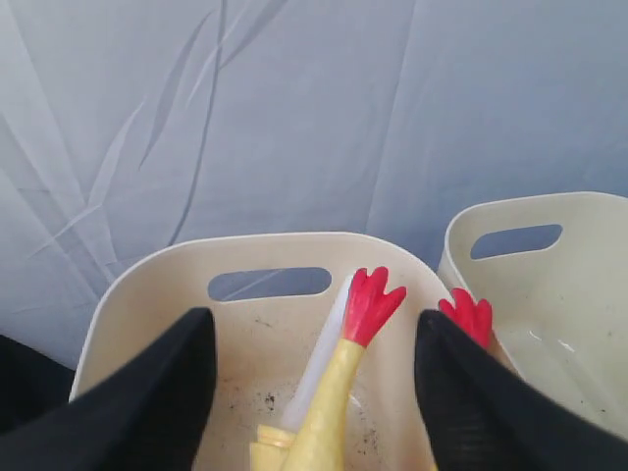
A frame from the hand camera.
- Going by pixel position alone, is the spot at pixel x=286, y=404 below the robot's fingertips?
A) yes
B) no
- A
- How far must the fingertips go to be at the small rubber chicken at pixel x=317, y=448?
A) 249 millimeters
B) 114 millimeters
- B
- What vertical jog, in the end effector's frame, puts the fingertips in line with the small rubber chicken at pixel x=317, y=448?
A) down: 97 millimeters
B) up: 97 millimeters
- A
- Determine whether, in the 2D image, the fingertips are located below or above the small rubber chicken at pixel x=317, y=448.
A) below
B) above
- B
